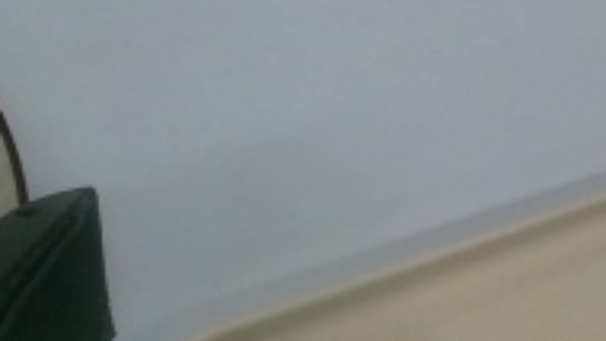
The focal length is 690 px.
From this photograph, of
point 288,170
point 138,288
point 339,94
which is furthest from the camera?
point 339,94

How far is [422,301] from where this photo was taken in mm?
203

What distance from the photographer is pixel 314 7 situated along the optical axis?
258 millimetres

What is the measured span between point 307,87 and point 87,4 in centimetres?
7.7

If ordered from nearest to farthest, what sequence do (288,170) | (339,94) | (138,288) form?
(138,288) → (288,170) → (339,94)

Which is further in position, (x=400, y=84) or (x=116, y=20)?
(x=400, y=84)

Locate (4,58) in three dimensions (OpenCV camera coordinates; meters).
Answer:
(-0.089, -0.033, 0.206)

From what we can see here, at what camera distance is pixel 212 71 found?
8.99 inches

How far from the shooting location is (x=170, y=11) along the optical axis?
235 mm

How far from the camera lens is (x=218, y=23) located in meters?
0.24

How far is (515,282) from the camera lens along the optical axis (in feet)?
0.71

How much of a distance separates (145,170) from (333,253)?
0.06m

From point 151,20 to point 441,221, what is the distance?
0.12 meters

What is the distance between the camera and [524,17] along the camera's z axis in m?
0.29

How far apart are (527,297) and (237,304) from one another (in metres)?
0.09

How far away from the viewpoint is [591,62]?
0.963ft

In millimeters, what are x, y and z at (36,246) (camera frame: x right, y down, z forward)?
(-31, 9, 80)

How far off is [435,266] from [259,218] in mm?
54

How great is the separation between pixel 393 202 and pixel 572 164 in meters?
0.08

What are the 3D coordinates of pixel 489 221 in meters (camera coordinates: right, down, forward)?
(0.063, 0.017, 0.233)

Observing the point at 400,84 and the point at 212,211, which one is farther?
the point at 400,84

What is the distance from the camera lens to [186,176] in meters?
0.21

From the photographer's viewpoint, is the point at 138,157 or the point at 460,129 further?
the point at 460,129
